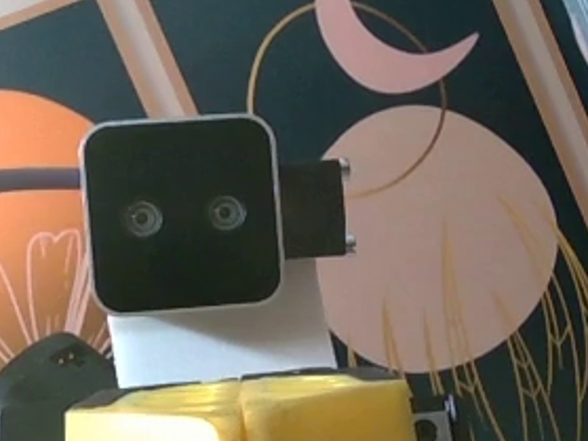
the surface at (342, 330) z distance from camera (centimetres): 77.5
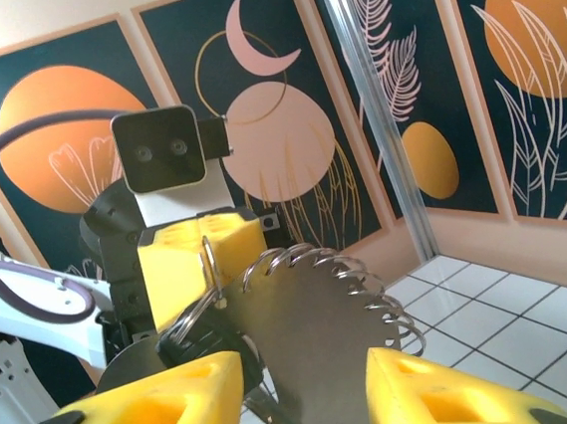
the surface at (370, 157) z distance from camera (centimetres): 92.2
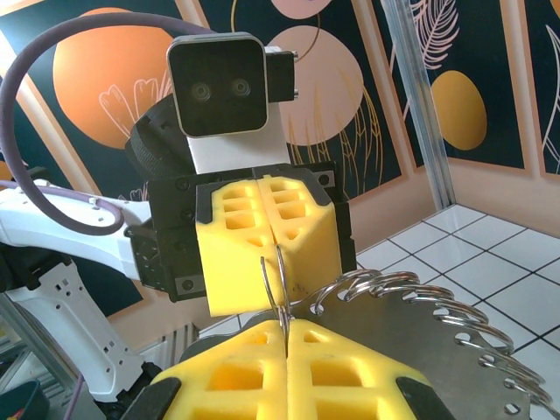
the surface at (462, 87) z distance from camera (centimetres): 70.6
